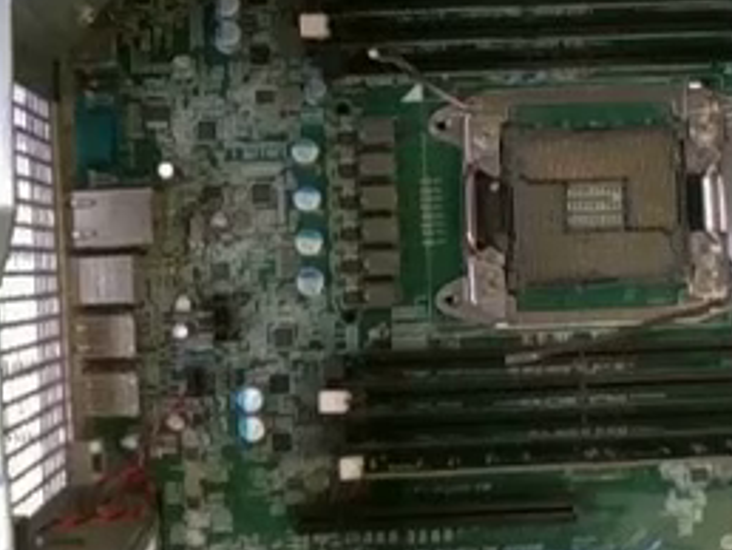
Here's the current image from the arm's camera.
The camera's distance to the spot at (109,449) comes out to 0.34 m.
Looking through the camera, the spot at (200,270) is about 0.35 m away.
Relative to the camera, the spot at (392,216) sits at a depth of 0.35 m.
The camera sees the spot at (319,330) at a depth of 0.35 m.
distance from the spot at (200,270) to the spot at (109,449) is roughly 0.06 m
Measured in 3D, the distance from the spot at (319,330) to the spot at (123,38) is 0.11 m.
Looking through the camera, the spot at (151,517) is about 0.34 m away.
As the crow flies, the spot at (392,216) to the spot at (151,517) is 0.12 m.
